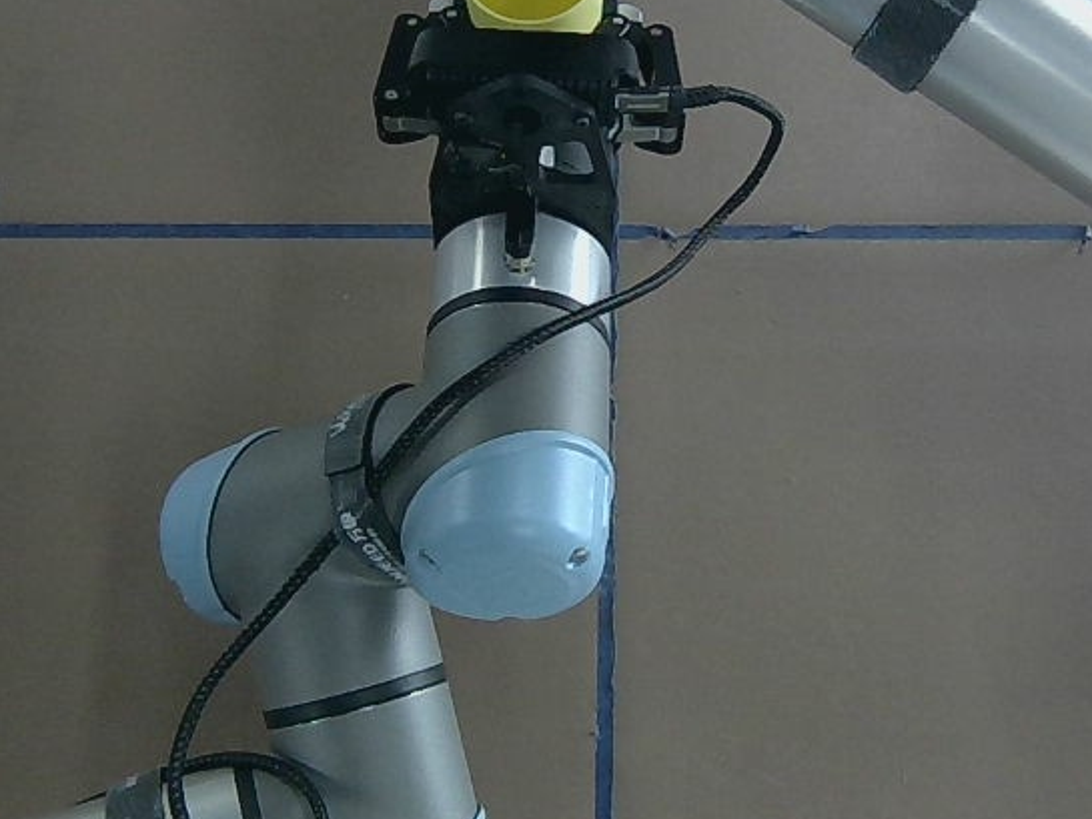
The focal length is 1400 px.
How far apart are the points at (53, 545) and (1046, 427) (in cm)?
59.7
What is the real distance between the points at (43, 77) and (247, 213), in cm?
17.8
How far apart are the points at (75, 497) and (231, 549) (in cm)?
31.9
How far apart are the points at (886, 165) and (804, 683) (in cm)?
34.4
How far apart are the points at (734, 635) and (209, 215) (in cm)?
42.7
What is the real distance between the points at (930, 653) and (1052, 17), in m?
0.484
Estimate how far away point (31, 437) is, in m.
0.845
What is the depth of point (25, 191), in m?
0.900
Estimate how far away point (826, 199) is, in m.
0.905
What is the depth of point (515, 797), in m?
0.776
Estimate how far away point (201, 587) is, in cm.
57.4
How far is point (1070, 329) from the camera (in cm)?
87.6
